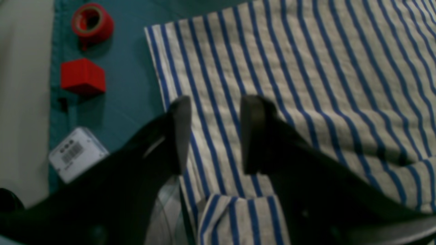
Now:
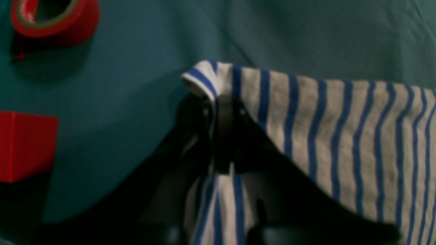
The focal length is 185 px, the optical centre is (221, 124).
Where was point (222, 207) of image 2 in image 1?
[185, 90]
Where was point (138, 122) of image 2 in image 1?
[143, 66]
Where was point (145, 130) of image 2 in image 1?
[147, 69]
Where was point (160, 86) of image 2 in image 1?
[150, 49]
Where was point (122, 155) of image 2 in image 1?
[139, 82]
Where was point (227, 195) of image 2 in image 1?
[186, 84]
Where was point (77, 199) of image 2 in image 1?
[123, 105]
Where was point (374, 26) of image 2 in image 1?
out of view
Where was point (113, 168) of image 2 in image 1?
[136, 89]
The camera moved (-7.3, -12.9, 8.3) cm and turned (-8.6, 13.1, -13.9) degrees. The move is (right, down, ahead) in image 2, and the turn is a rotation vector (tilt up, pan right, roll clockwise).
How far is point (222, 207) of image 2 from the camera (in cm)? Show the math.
Match in image 1: (185, 90)
Lens distortion: small
With the camera's turn undone = (185, 90) rotated by (8.6, -13.1, 13.9) degrees = (150, 43)
Shift in y = 43 - 207 = -164 px
Pixels from centre = 43 - 124 = -81 px
Depth = (focal length × move down - pixels from centre × move ahead) / shift = (185 × (-12.9) - (-81) × 8.3) / (-164) = (-2386.5 - (-672.3)) / (-164) = -1714.2 / (-164) = 10.5 cm
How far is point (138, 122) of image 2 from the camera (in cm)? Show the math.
Match in image 1: (143, 66)
Lens distortion: small
With the camera's turn undone = (143, 66) rotated by (8.6, -13.1, 13.9) degrees = (103, -4)
Shift in y = -4 - 122 = -126 px
Pixels from centre = -4 - 124 = -128 px
Depth = (focal length × move down - pixels from centre × move ahead) / shift = (185 × (-12.9) - (-128) × 8.3) / (-126) = (-2386.5 - (-1062.4)) / (-126) = -1324.1 / (-126) = 10.5 cm
